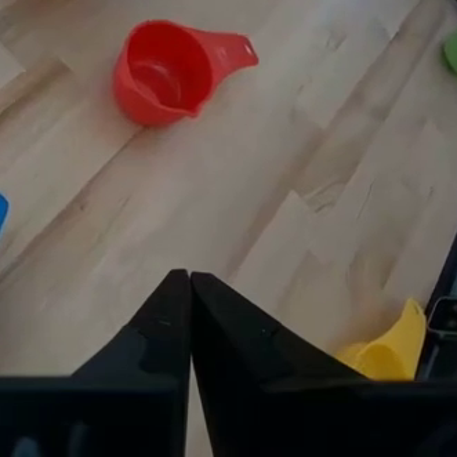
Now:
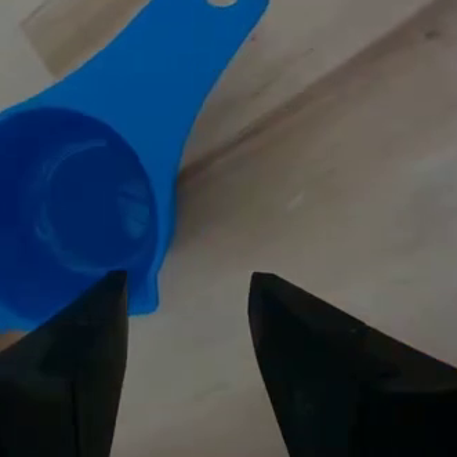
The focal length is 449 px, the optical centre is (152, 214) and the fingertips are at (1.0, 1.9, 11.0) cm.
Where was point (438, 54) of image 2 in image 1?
[86, 217]
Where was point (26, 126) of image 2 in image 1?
out of view
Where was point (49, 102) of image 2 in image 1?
out of view
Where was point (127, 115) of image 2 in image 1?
out of view
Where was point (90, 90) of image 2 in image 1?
out of view
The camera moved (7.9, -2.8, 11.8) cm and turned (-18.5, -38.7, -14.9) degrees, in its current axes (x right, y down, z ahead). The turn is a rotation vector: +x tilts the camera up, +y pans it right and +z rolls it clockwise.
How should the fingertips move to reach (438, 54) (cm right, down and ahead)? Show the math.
Same point in image 1: (86, 217)
Lens distortion: small, but there's too little parallax to triangulate reliably
Estimated depth ≈ 15.6 cm
Right of the camera ≈ 10.1 cm
Down from the camera ≈ -5.6 cm
From the fingertips = (right, down, depth) - fingertips = (10.1, -5.6, 15.6) - (1.0, 1.9, 11.0) = (9.1, -7.5, 4.6) cm
Is that point where the fingertips would close? no
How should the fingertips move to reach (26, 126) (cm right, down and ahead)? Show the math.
Same point in image 1: out of view, so can't triangulate
Estimated depth ≈ 15.2 cm
Right of the camera = (x - centre x) · depth / focal length = (26 - 152) · 15.2 / 449 = -4.3 cm
Down from the camera = (y - centre y) · depth / focal length = (126 - 214) · 15.2 / 449 = -3.0 cm
From the fingertips = (right, down, depth) - fingertips = (-4.3, -3.0, 15.2) - (1.0, 1.9, 11.0) = (-5.3, -4.9, 4.2) cm
Is that point where the fingertips would close? no
